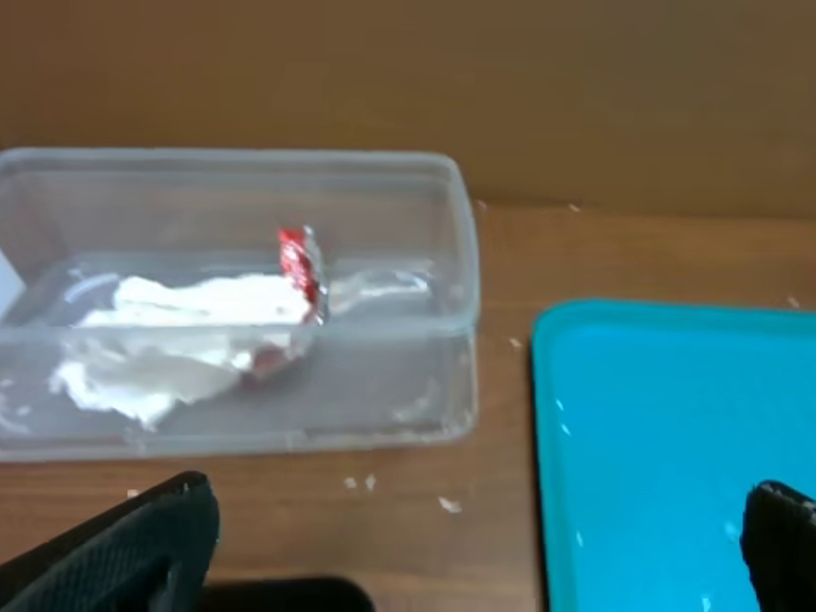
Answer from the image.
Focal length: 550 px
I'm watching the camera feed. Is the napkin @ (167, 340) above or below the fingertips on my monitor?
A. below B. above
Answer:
B. above
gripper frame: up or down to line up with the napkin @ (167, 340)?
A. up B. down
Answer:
B. down
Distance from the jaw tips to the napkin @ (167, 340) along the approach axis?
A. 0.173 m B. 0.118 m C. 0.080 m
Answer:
A. 0.173 m
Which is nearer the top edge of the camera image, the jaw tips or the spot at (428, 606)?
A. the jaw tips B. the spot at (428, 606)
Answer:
A. the jaw tips
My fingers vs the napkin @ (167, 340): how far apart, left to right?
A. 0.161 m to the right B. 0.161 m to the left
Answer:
B. 0.161 m to the left
